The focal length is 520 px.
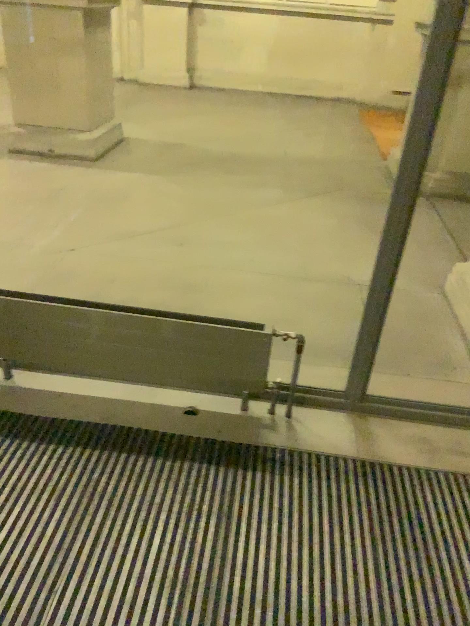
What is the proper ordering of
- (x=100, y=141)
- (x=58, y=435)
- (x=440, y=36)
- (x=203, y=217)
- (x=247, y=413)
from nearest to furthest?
(x=440, y=36), (x=58, y=435), (x=247, y=413), (x=203, y=217), (x=100, y=141)

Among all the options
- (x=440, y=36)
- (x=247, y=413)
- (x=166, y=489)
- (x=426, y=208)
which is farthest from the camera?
(x=426, y=208)

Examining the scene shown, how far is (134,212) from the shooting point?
149 inches

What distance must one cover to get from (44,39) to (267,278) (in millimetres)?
3041

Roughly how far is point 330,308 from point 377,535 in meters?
1.42

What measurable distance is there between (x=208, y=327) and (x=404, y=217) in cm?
77

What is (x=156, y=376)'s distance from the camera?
2035 mm

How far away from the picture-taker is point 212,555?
1.53 m

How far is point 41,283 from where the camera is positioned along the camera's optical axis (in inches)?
112

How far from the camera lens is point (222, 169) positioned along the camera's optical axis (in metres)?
4.80

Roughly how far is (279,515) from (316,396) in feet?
1.88

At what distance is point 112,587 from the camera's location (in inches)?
56.3

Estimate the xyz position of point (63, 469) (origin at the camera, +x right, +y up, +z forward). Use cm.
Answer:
(-58, -55, 176)

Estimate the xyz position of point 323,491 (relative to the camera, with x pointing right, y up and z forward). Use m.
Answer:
(0.30, -0.63, 1.76)

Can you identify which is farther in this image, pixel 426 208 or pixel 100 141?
pixel 100 141

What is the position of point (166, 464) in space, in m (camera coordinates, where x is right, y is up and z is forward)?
(-0.24, -0.55, 1.81)

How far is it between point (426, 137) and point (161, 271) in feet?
6.03

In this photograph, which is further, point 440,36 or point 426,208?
point 426,208

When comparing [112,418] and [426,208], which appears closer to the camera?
[112,418]

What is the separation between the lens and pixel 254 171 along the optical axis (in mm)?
4785

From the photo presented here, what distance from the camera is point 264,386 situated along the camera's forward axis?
2.05 metres

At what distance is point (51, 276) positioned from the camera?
291 centimetres

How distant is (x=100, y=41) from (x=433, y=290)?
11.3 feet
